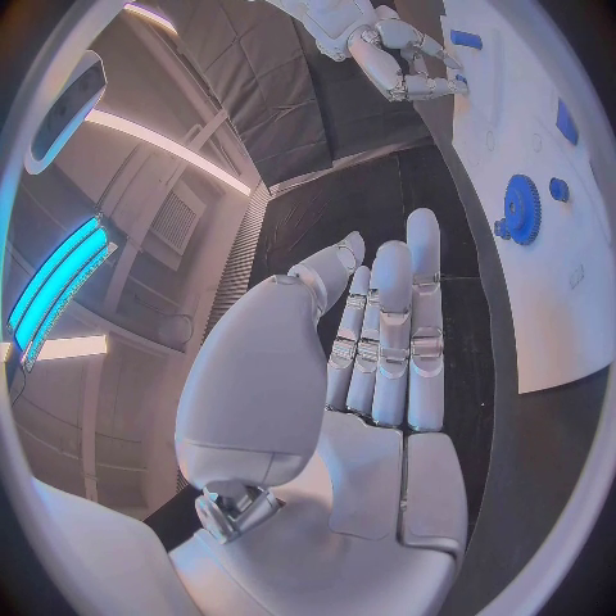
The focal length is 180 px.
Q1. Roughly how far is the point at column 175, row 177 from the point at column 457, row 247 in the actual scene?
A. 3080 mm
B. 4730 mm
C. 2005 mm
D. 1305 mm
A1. C

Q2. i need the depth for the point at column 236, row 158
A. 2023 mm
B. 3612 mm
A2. A

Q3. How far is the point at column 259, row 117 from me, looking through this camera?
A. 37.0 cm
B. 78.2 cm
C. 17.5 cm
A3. B

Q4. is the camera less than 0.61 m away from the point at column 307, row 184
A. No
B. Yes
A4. A

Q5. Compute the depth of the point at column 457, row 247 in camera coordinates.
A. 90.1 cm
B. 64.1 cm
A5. B

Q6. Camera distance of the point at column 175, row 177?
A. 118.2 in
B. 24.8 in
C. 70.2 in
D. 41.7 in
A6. D

